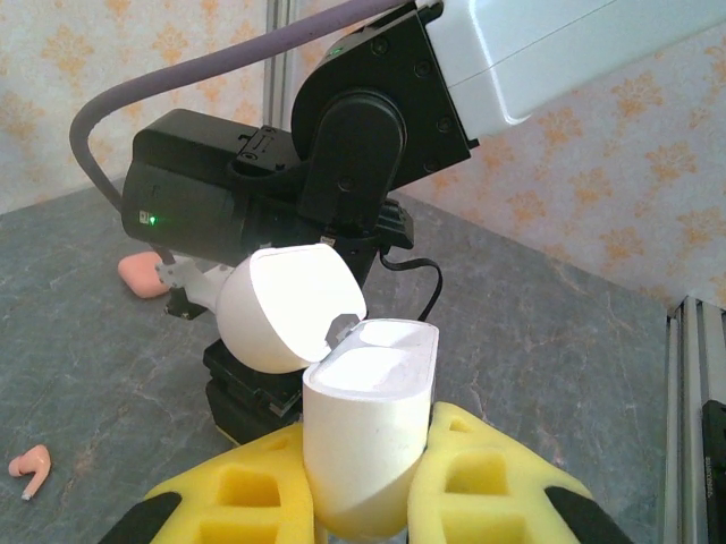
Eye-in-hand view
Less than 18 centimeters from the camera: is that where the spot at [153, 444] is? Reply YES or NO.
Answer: NO
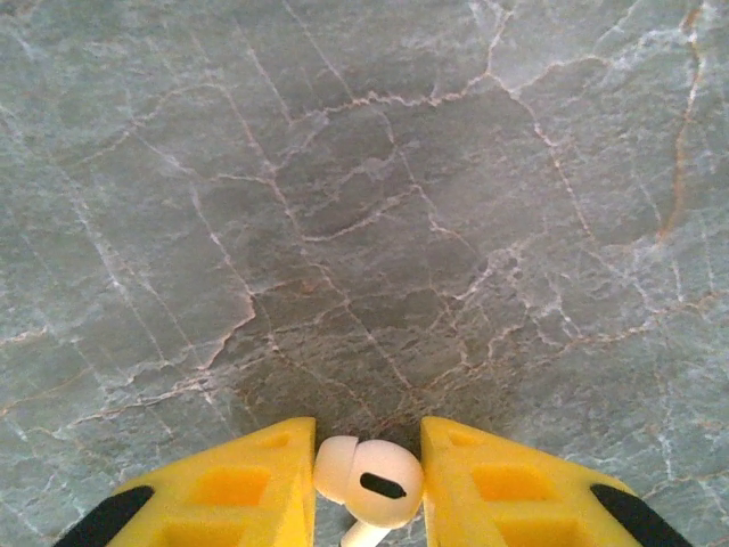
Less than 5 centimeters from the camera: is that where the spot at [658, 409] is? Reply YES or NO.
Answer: NO
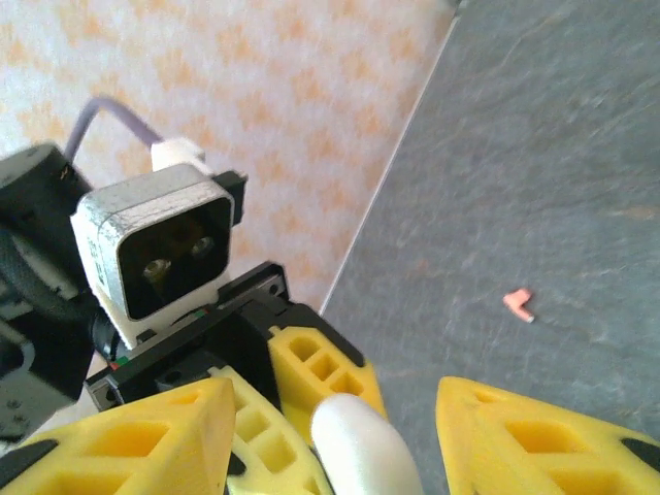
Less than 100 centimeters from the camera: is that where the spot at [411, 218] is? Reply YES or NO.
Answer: YES
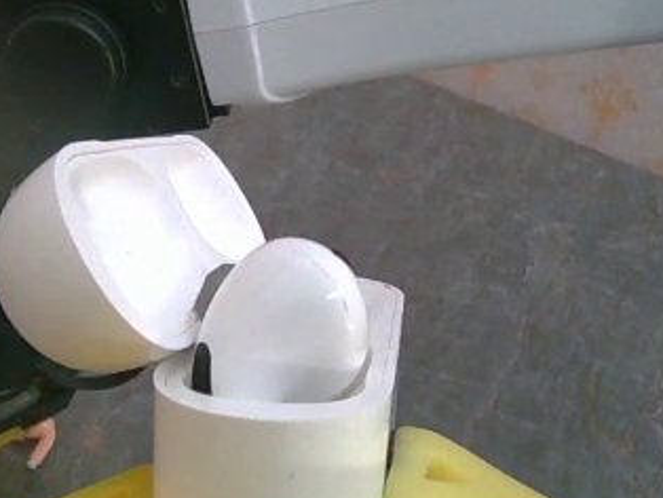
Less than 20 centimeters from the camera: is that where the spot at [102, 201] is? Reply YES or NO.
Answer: YES
